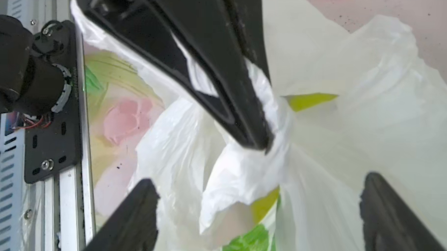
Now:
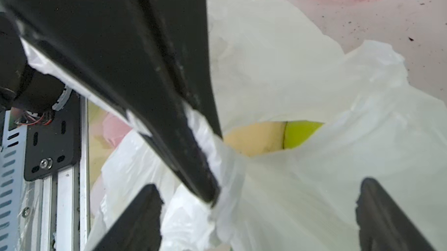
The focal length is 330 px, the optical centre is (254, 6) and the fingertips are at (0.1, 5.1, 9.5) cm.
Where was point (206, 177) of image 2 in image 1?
[262, 125]
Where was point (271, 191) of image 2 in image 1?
[304, 147]
